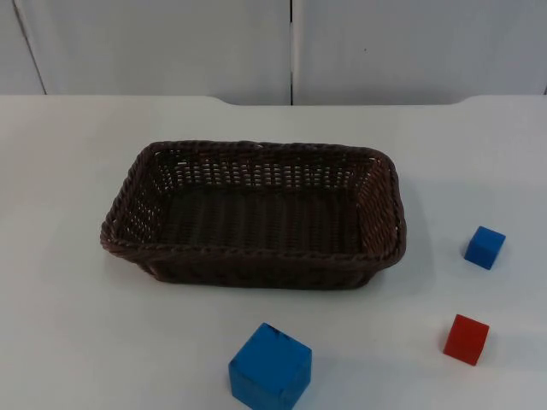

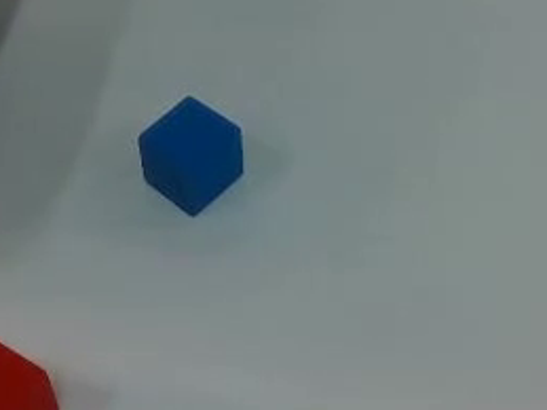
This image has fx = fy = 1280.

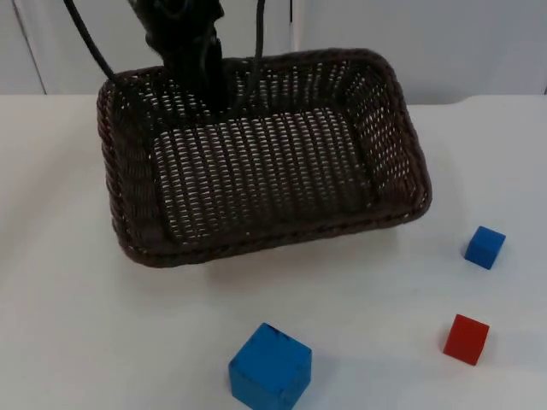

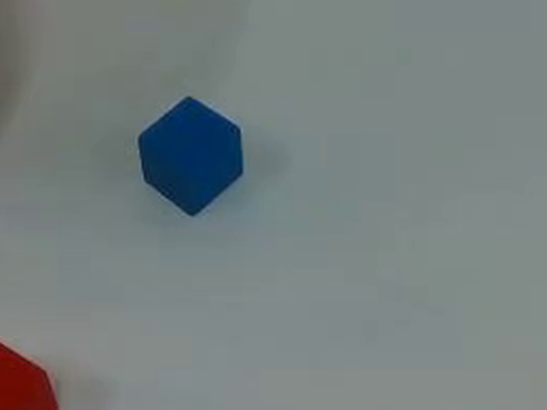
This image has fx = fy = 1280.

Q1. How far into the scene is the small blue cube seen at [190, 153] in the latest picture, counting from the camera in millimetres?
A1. ~492 mm

